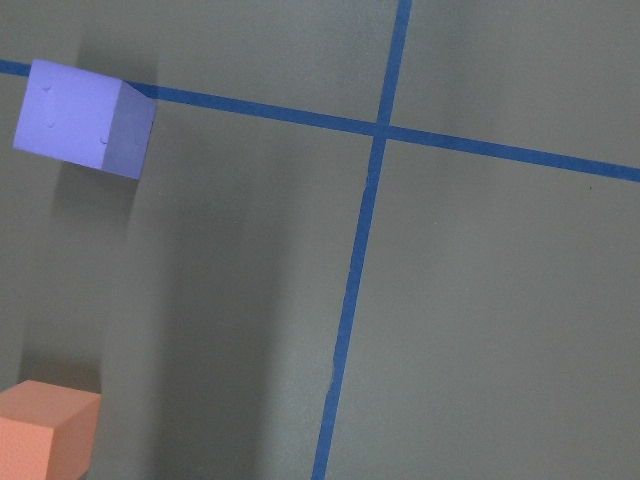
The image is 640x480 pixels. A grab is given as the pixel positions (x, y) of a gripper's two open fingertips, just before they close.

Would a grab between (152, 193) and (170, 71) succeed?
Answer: No

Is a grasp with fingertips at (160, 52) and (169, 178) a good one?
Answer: No

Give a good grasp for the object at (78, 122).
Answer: [[77, 179], [112, 71]]

